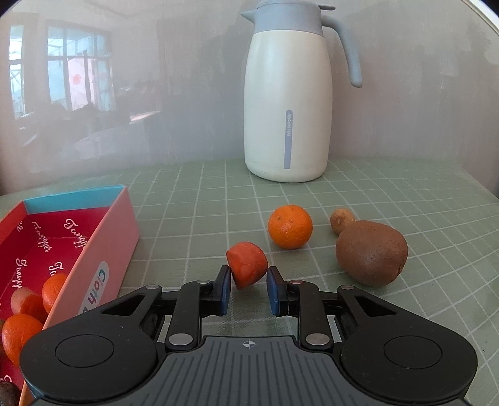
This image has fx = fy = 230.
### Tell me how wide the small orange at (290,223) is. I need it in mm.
37mm

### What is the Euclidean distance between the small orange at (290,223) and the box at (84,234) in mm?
217mm

